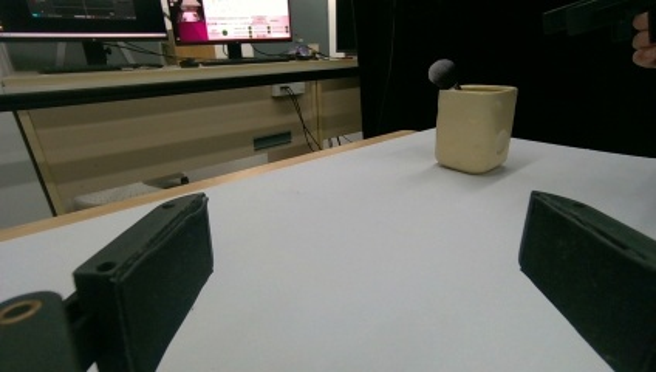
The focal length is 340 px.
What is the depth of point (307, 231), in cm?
33.0
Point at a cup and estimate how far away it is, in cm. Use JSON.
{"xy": [474, 129], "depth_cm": 43.2}
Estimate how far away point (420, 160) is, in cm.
52.5
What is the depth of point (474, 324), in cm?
20.9
